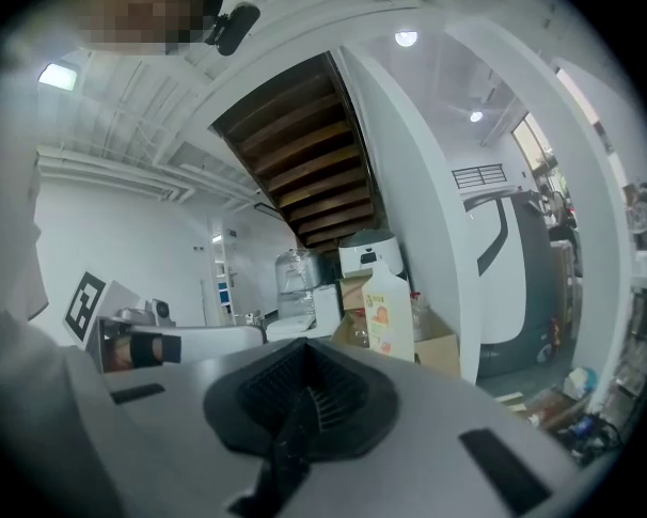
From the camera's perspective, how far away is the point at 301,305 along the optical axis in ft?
5.02

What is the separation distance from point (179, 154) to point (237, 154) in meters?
0.76

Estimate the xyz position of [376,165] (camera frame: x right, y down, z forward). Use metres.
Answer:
(0.655, -1.149, 1.780)

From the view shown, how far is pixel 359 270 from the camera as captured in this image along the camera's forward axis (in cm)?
115.1

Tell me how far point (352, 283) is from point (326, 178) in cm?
133.7

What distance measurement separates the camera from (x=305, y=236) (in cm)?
258.5

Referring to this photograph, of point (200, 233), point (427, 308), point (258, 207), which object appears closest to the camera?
point (427, 308)

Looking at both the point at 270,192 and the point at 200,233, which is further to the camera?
the point at 200,233

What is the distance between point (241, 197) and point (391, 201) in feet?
7.34

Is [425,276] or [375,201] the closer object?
[425,276]

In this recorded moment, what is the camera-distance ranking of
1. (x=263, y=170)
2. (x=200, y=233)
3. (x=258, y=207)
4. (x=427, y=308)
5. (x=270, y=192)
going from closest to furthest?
1. (x=427, y=308)
2. (x=263, y=170)
3. (x=270, y=192)
4. (x=200, y=233)
5. (x=258, y=207)

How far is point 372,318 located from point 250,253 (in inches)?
118.46

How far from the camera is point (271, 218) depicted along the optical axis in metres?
3.69

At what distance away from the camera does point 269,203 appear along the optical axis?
2.92 meters

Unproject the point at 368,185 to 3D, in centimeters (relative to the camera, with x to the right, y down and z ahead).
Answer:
(52.9, -85.1, 174.8)

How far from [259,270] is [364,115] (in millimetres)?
2999

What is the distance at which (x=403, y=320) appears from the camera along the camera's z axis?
293 millimetres

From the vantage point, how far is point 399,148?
0.75 m

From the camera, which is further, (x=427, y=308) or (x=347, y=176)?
(x=347, y=176)

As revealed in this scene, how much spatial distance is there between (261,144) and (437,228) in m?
1.70

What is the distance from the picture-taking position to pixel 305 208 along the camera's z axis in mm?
2145

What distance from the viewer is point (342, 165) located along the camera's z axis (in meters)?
1.61

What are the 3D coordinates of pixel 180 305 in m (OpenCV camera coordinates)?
(-1.856, 0.614, 1.624)
